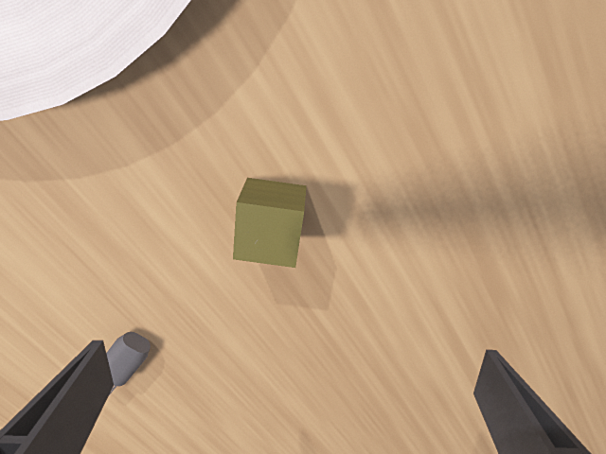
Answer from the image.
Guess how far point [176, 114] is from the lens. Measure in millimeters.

163 mm

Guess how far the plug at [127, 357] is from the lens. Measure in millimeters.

209 mm

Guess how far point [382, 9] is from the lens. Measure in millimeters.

143 mm

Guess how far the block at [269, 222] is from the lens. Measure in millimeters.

155 mm

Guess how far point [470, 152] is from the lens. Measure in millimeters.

165 mm

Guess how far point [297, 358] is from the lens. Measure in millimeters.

222 mm

